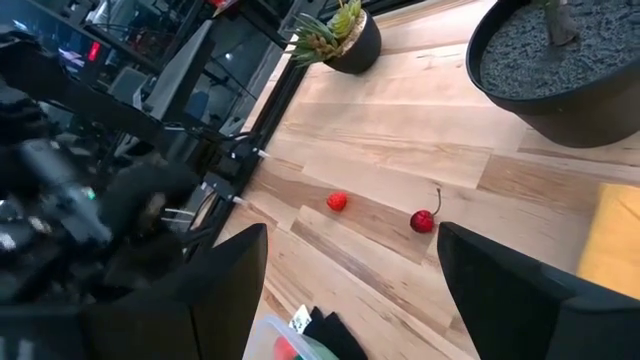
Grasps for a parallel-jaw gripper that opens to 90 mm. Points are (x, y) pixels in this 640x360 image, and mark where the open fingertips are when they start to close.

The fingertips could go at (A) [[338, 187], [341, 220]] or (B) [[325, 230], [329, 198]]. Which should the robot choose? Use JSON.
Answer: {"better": "A", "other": "misses"}

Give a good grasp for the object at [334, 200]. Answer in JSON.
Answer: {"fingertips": [[331, 218], [348, 188]]}

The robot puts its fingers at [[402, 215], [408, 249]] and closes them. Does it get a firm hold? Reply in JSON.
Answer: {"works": false, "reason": "misses"}

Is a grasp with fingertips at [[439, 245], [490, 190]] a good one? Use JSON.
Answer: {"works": false, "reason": "misses"}

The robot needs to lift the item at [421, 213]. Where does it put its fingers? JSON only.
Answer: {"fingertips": [[420, 207], [428, 242]]}

